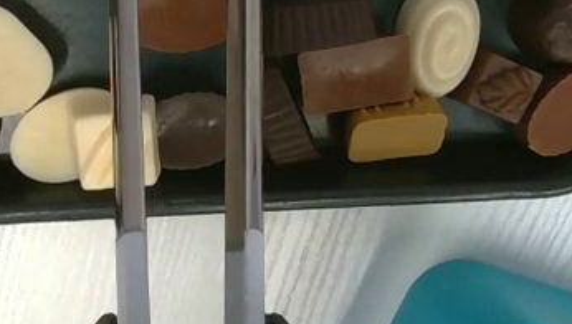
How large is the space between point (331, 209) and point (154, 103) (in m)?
0.078

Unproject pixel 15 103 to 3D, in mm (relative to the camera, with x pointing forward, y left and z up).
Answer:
(213, 83, 18)

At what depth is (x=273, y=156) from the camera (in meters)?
0.235

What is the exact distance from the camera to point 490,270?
0.913 ft

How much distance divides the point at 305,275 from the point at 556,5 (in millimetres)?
123

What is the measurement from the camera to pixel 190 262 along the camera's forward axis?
26.0 centimetres

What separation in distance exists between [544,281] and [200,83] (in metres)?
0.161

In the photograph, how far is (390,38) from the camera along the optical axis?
0.233 metres

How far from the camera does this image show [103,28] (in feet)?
0.753

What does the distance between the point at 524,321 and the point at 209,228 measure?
0.110 meters

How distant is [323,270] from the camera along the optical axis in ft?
0.893

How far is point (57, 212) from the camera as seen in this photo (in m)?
0.220

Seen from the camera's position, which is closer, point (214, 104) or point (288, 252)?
point (214, 104)

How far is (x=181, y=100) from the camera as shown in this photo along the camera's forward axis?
0.735ft

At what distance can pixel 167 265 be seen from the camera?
0.258 m

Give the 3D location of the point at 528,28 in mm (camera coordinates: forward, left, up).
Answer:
(249, -78, 42)

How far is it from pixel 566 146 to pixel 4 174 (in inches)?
7.43

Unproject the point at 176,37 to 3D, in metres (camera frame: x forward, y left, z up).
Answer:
(0.218, 0.034, 0.037)

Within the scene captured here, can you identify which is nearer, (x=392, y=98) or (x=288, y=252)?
(x=392, y=98)

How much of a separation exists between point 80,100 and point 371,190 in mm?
98
